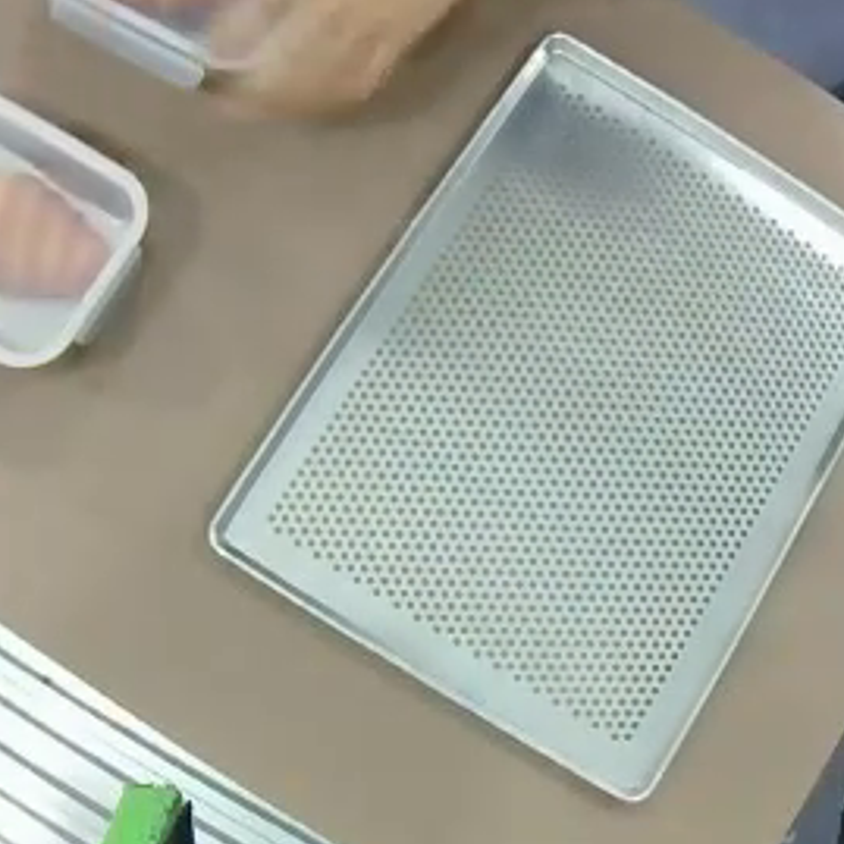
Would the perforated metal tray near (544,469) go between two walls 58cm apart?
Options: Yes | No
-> Yes
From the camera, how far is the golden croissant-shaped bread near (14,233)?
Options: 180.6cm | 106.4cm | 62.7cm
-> 62.7cm
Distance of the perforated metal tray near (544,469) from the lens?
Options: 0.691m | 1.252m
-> 0.691m
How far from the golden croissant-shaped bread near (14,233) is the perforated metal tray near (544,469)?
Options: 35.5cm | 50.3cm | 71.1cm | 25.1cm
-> 35.5cm
